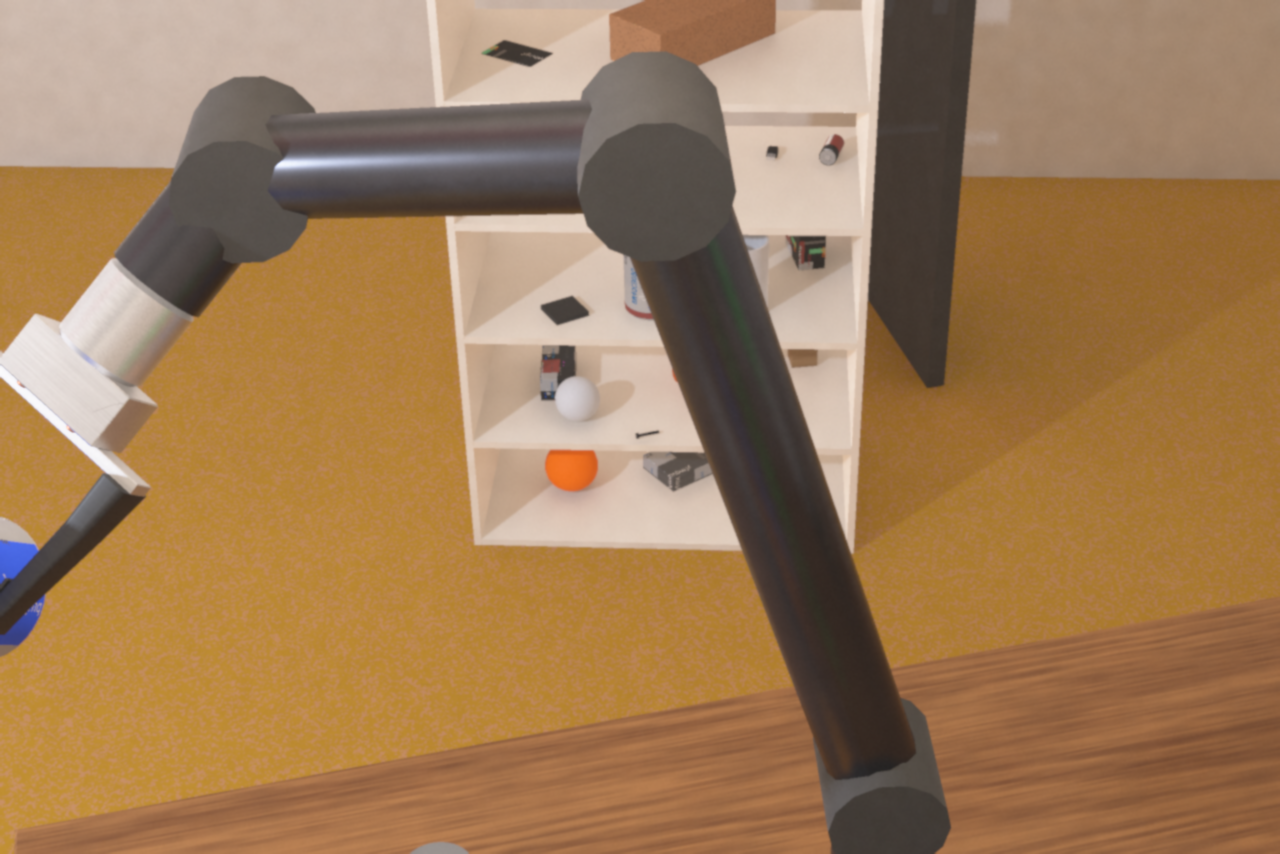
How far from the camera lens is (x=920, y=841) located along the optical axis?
39.22 inches

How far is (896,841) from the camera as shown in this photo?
3.266ft

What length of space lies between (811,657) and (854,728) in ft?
0.171

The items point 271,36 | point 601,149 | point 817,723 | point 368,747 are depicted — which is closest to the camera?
point 601,149

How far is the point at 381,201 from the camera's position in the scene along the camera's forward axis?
0.849 meters

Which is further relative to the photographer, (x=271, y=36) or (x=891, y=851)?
(x=271, y=36)

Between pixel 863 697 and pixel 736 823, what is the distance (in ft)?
0.933

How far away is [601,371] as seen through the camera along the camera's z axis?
298.6 centimetres

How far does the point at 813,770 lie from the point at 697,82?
0.581 metres

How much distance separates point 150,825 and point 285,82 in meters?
2.855

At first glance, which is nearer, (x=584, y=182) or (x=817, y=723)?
(x=584, y=182)

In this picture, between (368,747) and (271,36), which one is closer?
(368,747)

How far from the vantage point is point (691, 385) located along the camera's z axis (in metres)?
0.850

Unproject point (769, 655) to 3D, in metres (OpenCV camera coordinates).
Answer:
(0.183, 0.324, 2.727)

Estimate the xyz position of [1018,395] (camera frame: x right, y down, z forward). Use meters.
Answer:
(0.639, -0.053, 3.252)

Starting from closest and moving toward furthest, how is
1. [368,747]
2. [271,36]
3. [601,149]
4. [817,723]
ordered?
[601,149]
[817,723]
[368,747]
[271,36]

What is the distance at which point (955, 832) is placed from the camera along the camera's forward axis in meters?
1.198

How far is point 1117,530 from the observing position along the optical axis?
9.662ft

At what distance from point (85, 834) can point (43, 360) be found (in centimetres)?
43.2

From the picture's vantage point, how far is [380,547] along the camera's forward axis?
9.670 ft

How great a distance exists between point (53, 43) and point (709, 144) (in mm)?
3389

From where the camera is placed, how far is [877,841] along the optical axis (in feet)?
3.264

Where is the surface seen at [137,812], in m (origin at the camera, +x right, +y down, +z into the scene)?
(-0.320, 0.245, 1.226)
